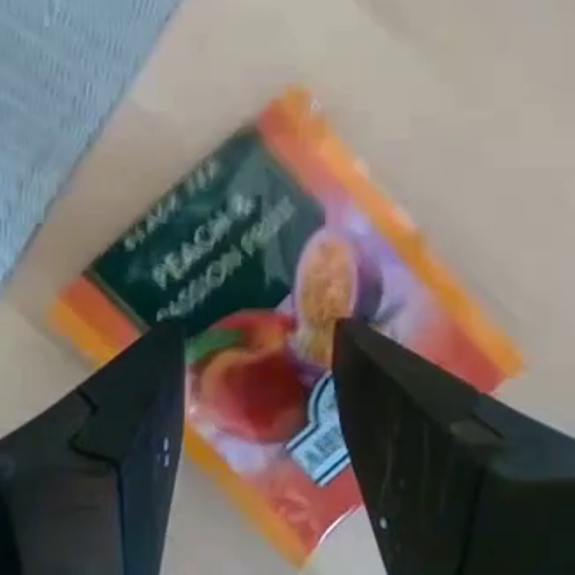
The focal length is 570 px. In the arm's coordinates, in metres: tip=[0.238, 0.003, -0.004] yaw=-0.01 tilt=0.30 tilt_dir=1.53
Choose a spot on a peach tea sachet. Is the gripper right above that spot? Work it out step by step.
Peach tea sachet: pixel (231, 241)
Where the gripper would land: (266, 346)
Error right in the picture ≈ -0.007 m
Error up in the picture ≈ 0.021 m
Picture right, in the arm's axes = (cos(yaw), sin(yaw)) = (cos(-0.01), sin(-0.01)) = (1.000, -0.010)
Picture up, in the arm's axes = (-sin(yaw), cos(yaw)) = (0.010, 1.000)
Move = error right × picture right + error up × picture up = -0.007 × (1.000, -0.010) + 0.021 × (0.010, 1.000) = (-0.007, 0.021) m
Goal = tip + move = (0.238, 0.003) + (-0.007, 0.021) = (0.231, 0.024) m
Distance to move = √((-0.007)² + 0.021²) = 0.022 m
Lined up (within 0.02 m)? 0.022 ≥ 0.02, so no
